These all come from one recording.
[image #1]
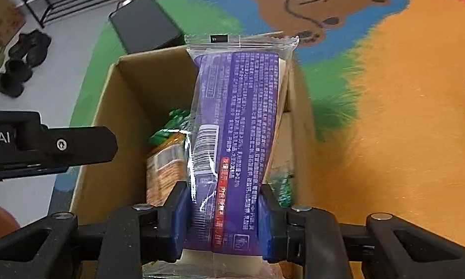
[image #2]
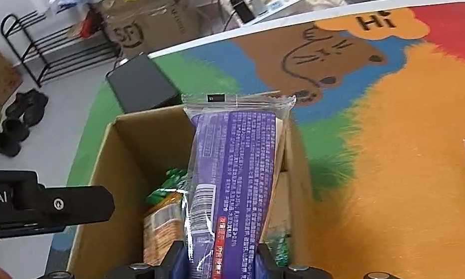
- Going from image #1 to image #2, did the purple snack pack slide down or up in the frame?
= down
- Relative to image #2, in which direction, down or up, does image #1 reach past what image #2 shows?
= down
